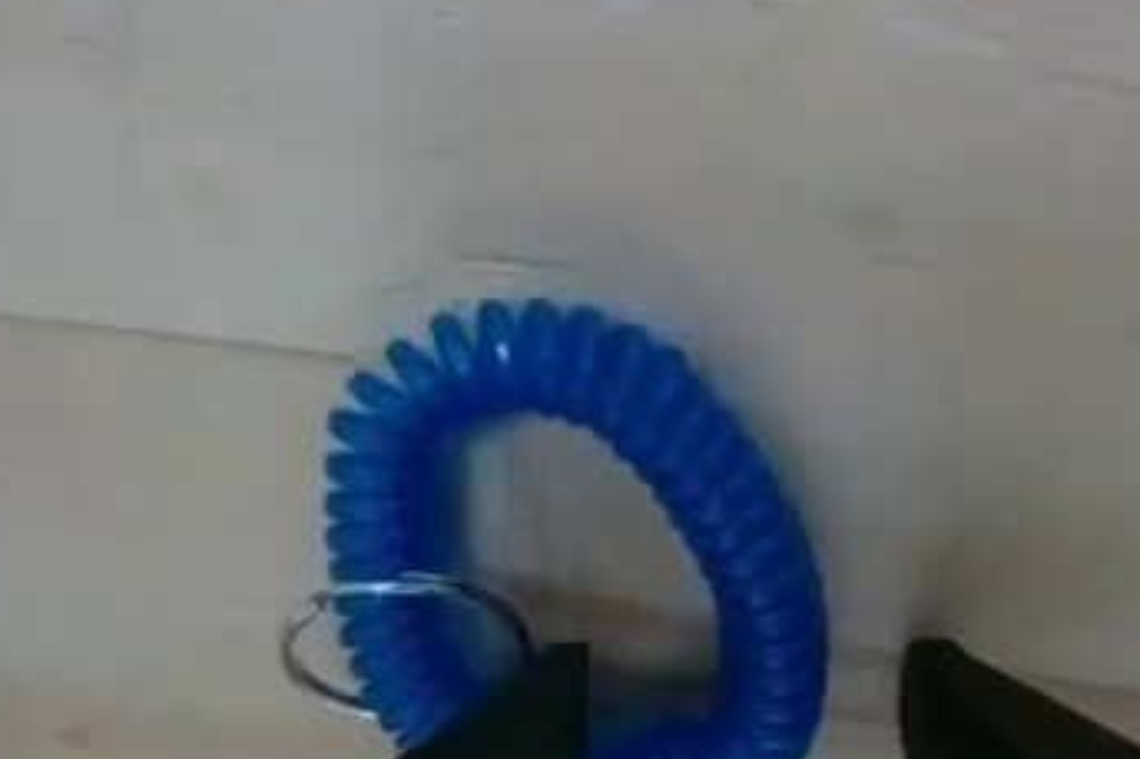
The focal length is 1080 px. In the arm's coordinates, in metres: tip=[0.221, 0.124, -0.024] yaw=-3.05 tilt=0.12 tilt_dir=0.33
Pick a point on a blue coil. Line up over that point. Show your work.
Blue coil: at (538, 359)
Going straight down, the gripper lands at: (749, 686)
Gap right in the image ≈ -0.019 m
Gap up in the image ≈ 0.037 m
Image right, in the arm's axes = (cos(yaw), sin(yaw)) = (cos(-3.05), sin(-3.05)) = (-0.996, -0.091)
Image up, in the arm's axes = (-sin(yaw), cos(yaw)) = (0.091, -0.996)
Move = gap right · image right + gap up · image up = -0.019 · (-0.996, -0.091) + 0.037 · (0.091, -0.996) = (0.022, -0.035) m
Goal = tip + move = (0.221, 0.124) + (0.022, -0.035) = (0.243, 0.089) m
Length of the move = √(0.022² + (-0.035)²) = 0.041 m
Lined up before the move (within 0.02 m)? 0.041 ≥ 0.02, so no
